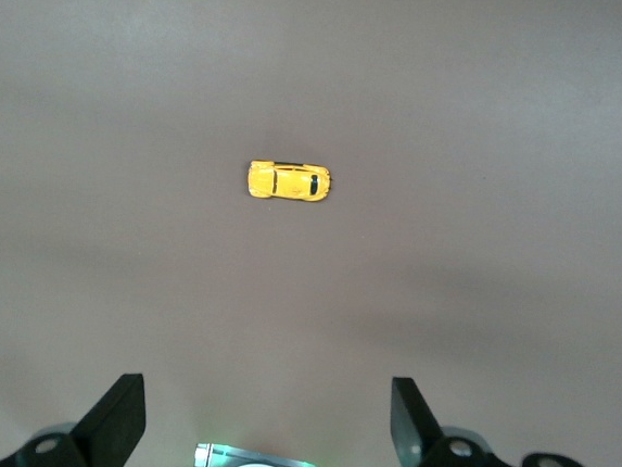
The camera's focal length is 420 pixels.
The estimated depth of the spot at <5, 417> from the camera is 67 centimeters.
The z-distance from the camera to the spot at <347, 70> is 53 centimeters.
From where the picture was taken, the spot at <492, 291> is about 59 centimeters away.
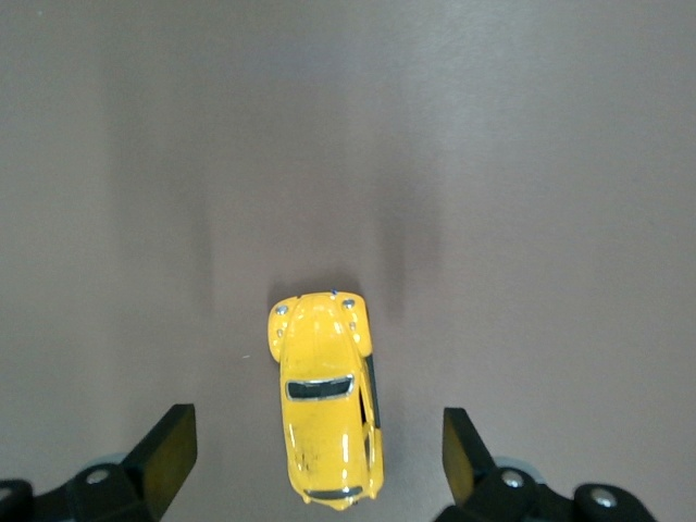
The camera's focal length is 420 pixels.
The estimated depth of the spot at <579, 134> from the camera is 20 centimeters.
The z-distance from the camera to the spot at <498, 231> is 20 centimeters.
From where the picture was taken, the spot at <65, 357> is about 22 centimeters away.
